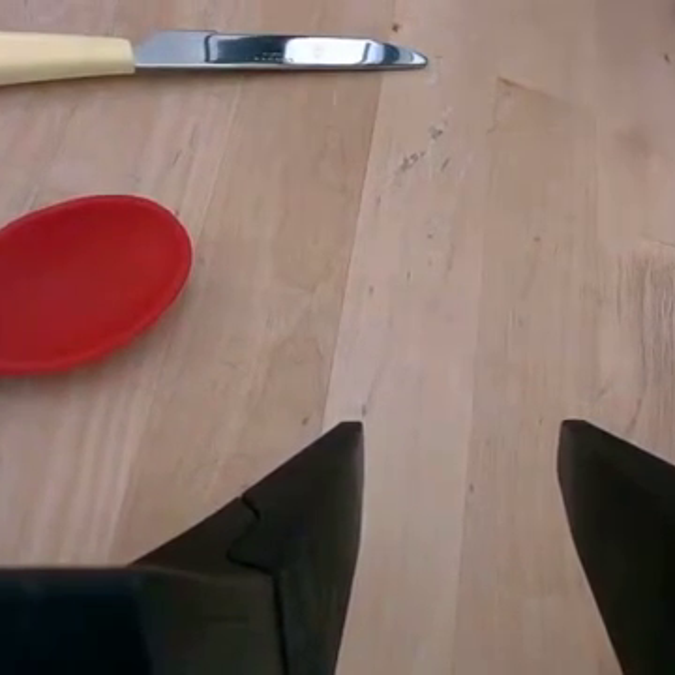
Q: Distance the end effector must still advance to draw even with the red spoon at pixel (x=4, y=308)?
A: Something like 0.047 m.
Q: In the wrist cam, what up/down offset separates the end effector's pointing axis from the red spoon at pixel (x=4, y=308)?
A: Approximately 0.011 m up.
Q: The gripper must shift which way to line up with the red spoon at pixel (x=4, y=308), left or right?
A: Left.
